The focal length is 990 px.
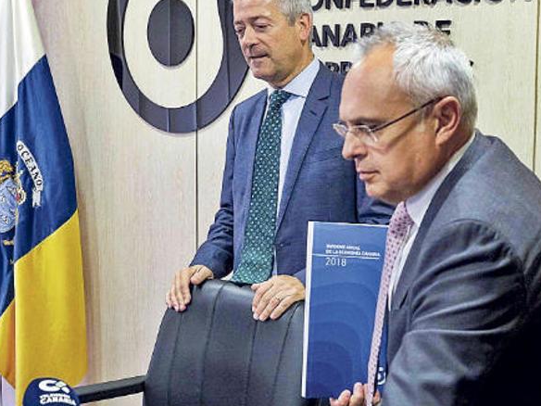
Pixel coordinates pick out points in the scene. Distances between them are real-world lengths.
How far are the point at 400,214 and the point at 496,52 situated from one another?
163 cm

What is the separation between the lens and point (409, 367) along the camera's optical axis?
1.43 meters

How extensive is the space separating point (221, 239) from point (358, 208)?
0.50 m

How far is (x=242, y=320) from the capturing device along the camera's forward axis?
2493 millimetres

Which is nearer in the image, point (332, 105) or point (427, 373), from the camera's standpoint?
point (427, 373)

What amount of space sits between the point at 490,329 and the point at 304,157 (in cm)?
144

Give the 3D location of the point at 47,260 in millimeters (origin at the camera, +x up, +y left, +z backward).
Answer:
(-242, 944, -4253)

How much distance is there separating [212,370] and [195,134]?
166 centimetres

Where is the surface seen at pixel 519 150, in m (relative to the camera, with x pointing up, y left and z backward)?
(0.17, -0.80, -3.16)

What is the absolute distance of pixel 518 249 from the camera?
56.4 inches

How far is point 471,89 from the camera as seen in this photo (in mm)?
1587

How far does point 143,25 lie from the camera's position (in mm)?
4144

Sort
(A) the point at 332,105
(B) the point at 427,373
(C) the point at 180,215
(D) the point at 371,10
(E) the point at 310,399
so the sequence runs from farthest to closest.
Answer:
1. (C) the point at 180,215
2. (D) the point at 371,10
3. (A) the point at 332,105
4. (E) the point at 310,399
5. (B) the point at 427,373

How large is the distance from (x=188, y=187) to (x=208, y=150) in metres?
0.19

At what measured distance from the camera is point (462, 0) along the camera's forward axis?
3241 millimetres

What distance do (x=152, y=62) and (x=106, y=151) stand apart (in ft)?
1.55

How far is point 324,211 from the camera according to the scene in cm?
277

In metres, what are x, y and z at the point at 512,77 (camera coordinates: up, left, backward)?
(0.41, -0.78, -3.16)

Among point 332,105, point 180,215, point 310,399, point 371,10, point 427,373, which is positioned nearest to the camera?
point 427,373

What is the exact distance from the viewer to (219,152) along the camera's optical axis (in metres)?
3.95

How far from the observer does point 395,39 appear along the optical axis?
160cm

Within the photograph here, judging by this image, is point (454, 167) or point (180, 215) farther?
point (180, 215)
